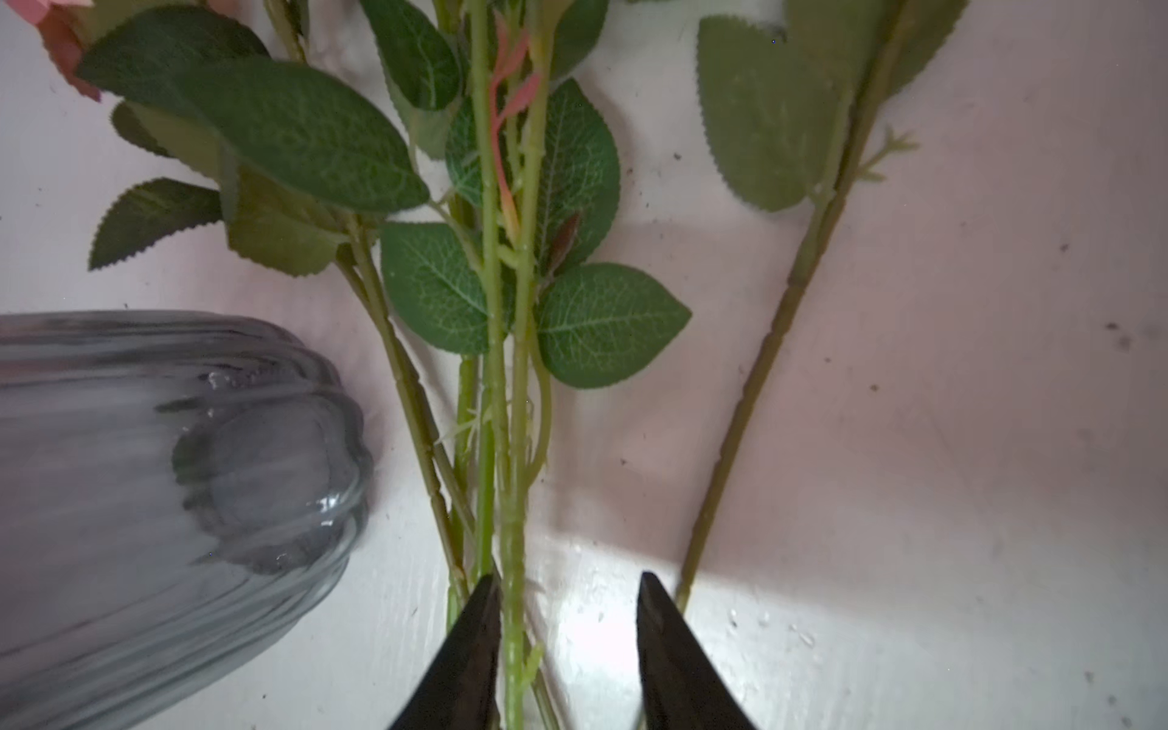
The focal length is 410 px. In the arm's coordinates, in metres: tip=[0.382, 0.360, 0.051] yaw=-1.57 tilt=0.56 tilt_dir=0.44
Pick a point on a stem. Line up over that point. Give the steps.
Stem: at (845, 143)
Spot straight below the gripper: (584, 540)
Gap right in the image ≈ 0.071 m
Gap up in the image ≈ 0.104 m
Image right, in the arm's axes = (cos(yaw), sin(yaw)) = (cos(-1.57), sin(-1.57)) = (0.001, -1.000)
Image up, in the arm's axes = (-sin(yaw), cos(yaw)) = (1.000, 0.001)
Move = gap right × image right + gap up × image up = 0.071 × (0.001, -1.000) + 0.104 × (1.000, 0.001) = (0.104, -0.071) m
Goal = tip + move = (0.382, 0.360) + (0.104, -0.071) = (0.486, 0.289) m
Distance to move = √(0.104² + (-0.071)²) = 0.126 m
Already lined up (within 0.02 m)? 0.126 ≥ 0.02, so no
